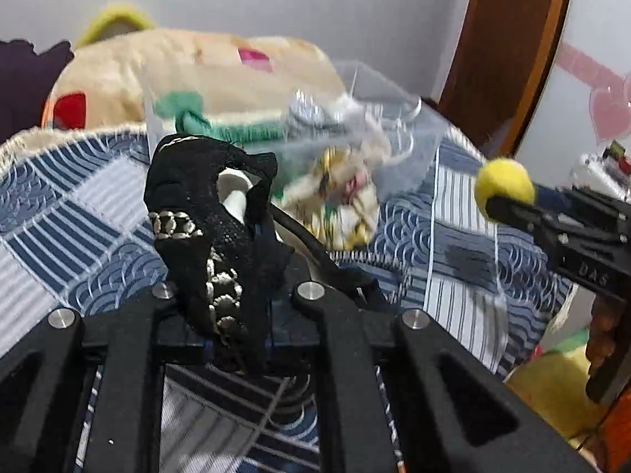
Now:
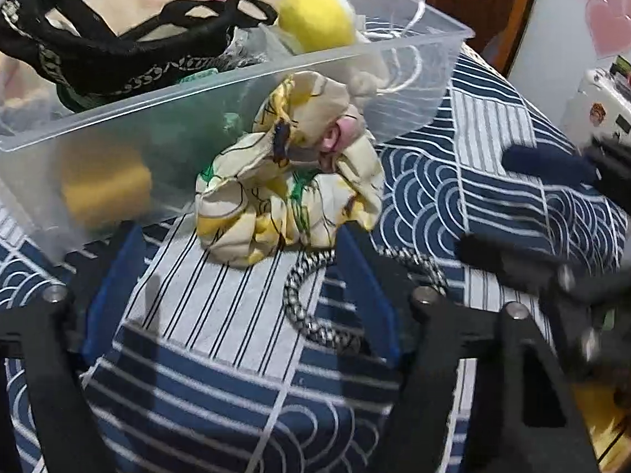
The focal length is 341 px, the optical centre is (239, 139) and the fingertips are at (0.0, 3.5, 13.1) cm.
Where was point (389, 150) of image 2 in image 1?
[385, 200]
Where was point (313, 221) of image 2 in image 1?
[335, 233]
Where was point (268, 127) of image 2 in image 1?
[318, 175]
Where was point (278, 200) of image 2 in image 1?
[316, 218]
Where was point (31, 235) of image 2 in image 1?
[143, 225]
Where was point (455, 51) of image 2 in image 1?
[439, 141]
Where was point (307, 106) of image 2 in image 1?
[339, 165]
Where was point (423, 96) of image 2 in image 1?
[414, 168]
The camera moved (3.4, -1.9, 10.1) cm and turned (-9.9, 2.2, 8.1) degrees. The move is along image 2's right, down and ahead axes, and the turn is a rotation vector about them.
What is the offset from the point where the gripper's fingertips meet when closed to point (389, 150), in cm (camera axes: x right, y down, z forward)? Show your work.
In image 1: (385, 200)
Lens distortion: too large to triangulate
Depth ≈ 19.3 cm
Right of the camera ≈ 9.1 cm
Down from the camera ≈ 0.6 cm
Offset = (right, down, depth) − fingertips = (9.1, 0.6, 19.3) − (0.0, 3.5, 13.1) = (9.1, -2.9, 6.2) cm
Between the fingers? no
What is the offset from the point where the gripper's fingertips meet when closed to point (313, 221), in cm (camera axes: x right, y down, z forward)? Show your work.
In image 1: (335, 233)
Lens distortion: small
With the camera's turn undone = (335, 233) rotated by (9.9, -2.2, -8.1) degrees = (326, 159)
Shift in y = 159 − 221 = -62 px
Pixels from centre = 159 − 139 = 20 px
Depth = (focal length × move down − pixels from centre × move ahead) ÷ shift = (341 × (-1.9) − 20 × 10.1) ÷ (-62) = (-647.9 − 202) ÷ (-62) = -849.9 ÷ (-62) = 13.7 cm
Right of the camera ≈ 3.1 cm
Down from the camera ≈ 3.4 cm
Offset = (right, down, depth) − fingertips = (3.1, 3.4, 13.7) − (0.0, 3.5, 13.1) = (3.1, -0.1, 0.6) cm
Between the fingers? maybe
